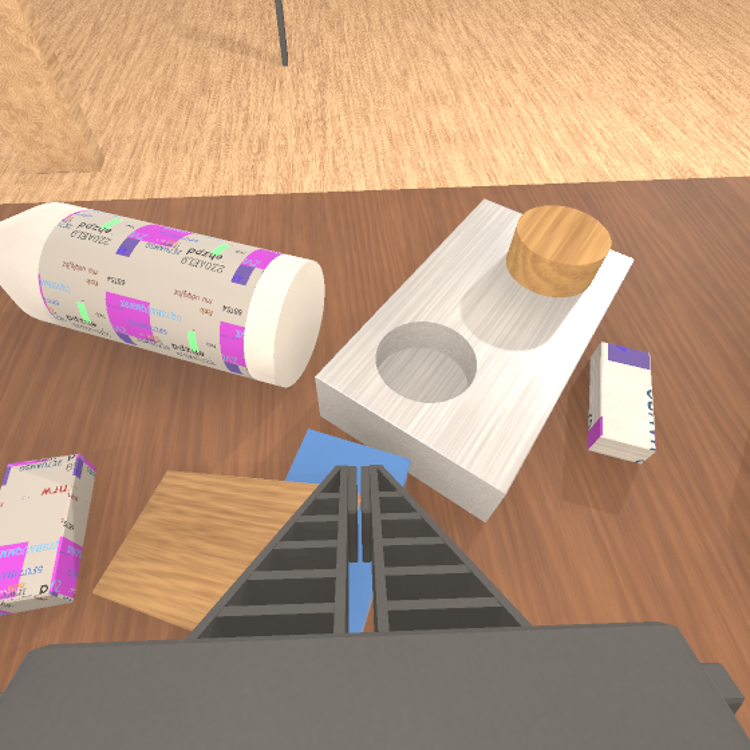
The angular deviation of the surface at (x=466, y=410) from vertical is 90°.
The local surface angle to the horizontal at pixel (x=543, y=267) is 90°.
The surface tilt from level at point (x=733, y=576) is 0°.
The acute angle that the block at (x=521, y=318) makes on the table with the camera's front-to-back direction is 33°.
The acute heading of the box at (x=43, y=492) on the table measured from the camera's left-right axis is 80°.
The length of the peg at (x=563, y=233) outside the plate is 1 inch.
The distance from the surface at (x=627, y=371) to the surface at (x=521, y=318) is 3 inches.
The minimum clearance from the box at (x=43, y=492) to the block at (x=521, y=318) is 4 inches.
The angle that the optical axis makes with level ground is 55°.
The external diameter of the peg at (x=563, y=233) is 2 inches.
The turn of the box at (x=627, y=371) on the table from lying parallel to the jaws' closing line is 72°.
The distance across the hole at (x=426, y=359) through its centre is 2 inches.
